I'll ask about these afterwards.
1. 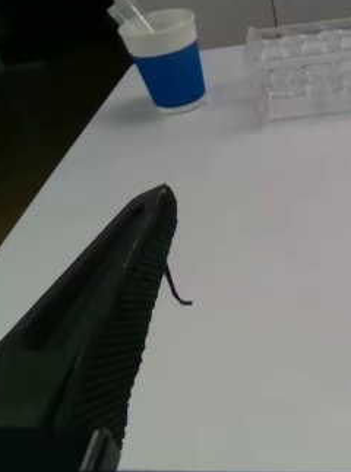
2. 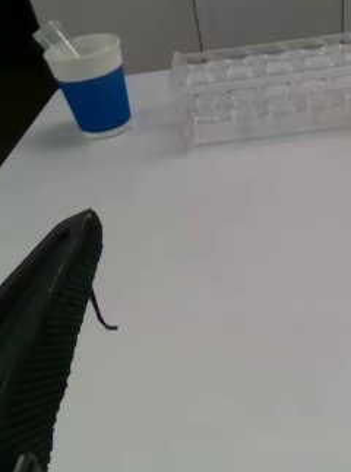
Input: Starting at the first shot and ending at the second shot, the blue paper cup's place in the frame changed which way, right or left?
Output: left
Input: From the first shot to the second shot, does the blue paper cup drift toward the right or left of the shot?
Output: left
